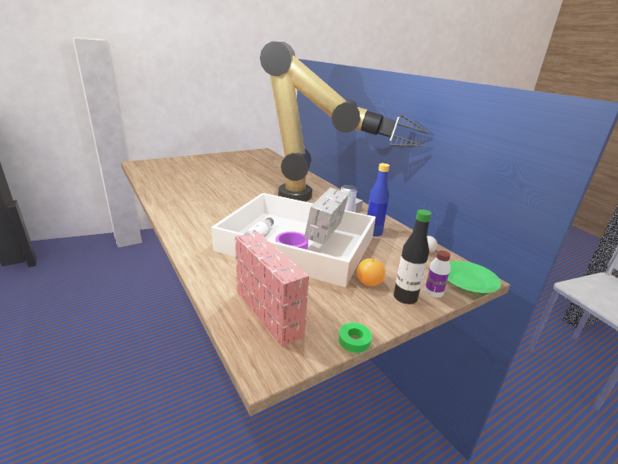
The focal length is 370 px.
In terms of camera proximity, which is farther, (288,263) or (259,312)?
(259,312)

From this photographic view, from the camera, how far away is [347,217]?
1179mm

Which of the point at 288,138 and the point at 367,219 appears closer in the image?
the point at 367,219

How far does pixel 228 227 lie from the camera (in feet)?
3.581

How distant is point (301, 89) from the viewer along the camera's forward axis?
1.272 m

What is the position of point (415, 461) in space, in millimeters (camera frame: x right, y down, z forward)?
(434, 935, 1486)

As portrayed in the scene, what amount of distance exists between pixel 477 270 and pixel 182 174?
1.235 meters

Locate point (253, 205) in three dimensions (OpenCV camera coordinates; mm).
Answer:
(-183, -87, 1213)

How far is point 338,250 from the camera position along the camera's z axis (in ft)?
3.578

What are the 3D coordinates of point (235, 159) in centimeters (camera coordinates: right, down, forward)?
(-36.9, -36.3, 184.7)

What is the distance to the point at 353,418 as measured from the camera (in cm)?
164.3

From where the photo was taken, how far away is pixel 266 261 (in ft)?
2.406

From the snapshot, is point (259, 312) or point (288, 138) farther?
point (288, 138)

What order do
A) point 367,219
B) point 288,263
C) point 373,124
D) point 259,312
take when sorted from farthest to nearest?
point 373,124 → point 367,219 → point 259,312 → point 288,263

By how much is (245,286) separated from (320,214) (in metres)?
0.293

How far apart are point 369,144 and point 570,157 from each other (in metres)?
0.810

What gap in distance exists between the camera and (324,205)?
101.6 centimetres

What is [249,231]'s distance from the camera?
1.077 m

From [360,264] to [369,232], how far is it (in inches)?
7.99

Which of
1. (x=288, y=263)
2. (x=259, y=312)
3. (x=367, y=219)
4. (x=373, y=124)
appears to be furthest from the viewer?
(x=373, y=124)

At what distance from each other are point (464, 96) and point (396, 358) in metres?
1.206

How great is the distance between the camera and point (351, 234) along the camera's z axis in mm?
1190

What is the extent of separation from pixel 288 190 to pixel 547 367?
1.737 m
